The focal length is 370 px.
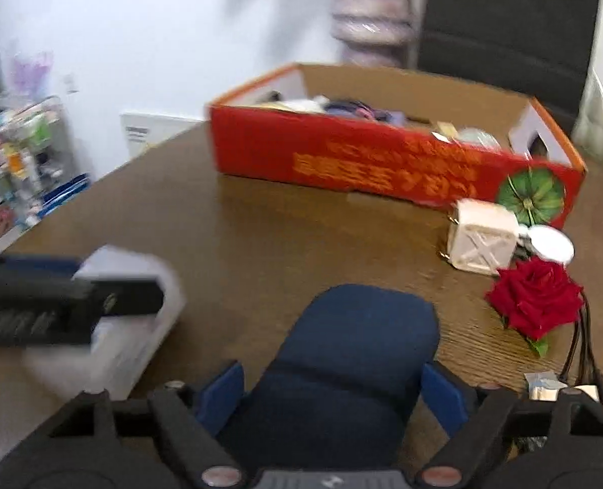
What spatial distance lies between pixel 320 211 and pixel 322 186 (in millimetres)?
36

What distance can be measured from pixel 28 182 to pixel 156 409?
184.9 cm

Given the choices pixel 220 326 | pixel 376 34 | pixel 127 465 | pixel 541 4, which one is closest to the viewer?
pixel 127 465

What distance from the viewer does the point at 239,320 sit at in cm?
21.9

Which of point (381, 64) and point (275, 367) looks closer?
point (275, 367)

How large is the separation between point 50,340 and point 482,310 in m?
0.231

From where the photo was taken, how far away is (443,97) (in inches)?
17.53

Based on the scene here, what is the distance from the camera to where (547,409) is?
7.3cm

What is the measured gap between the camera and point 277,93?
43.9 centimetres

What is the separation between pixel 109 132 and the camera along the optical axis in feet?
4.148

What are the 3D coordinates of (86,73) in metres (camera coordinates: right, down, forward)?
(-0.833, -0.668, 1.156)

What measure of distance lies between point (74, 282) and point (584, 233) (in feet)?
1.276

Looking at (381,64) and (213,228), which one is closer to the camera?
(213,228)

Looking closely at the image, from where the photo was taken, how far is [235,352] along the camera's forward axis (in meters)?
0.200

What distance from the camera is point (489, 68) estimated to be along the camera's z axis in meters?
0.446

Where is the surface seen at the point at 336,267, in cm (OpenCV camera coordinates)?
(2.4, 1.6, 25.2)

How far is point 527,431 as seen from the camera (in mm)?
74

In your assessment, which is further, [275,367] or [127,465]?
[275,367]

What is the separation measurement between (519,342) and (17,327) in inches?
9.66

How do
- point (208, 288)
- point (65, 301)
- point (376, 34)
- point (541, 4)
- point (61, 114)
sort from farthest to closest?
point (61, 114)
point (376, 34)
point (541, 4)
point (208, 288)
point (65, 301)

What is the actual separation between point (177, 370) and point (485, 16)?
55.3 cm

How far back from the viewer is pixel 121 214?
0.323 metres

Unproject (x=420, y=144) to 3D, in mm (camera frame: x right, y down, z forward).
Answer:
(89, -78, 268)
